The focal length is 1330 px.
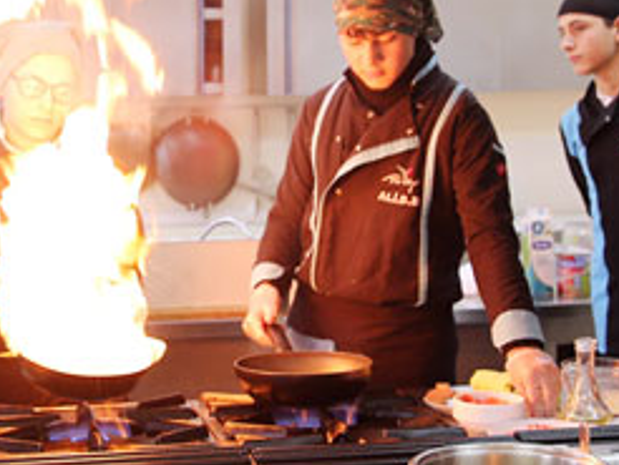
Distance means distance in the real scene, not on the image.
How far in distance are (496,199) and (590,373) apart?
861 mm

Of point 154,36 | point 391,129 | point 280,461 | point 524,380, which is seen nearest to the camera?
point 280,461

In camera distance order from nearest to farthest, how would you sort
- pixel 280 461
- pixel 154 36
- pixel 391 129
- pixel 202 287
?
pixel 280 461 < pixel 391 129 < pixel 202 287 < pixel 154 36

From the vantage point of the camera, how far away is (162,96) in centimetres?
640

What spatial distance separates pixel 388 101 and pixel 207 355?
1.41 meters

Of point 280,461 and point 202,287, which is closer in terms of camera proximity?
point 280,461

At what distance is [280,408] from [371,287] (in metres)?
0.97

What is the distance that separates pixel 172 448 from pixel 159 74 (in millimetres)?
4325

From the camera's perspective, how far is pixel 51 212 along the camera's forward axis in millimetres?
3079

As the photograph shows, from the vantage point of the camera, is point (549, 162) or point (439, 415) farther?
point (549, 162)

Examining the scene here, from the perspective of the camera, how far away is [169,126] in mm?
6519

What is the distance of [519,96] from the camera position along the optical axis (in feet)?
23.1

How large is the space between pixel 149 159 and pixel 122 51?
0.55m

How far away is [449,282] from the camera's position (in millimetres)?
3243

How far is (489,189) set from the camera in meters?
3.12

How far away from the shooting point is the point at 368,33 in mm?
3186

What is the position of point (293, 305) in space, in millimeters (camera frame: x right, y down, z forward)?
(-43, 185, 3436)

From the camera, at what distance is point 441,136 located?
3174mm

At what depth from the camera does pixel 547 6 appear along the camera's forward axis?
6564 millimetres

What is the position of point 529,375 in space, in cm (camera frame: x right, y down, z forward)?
(41, 26, 253)

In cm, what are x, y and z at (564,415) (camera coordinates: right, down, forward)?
(43, 31, 233)

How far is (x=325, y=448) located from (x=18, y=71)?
1.68 m

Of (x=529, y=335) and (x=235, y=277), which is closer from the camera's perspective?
(x=529, y=335)
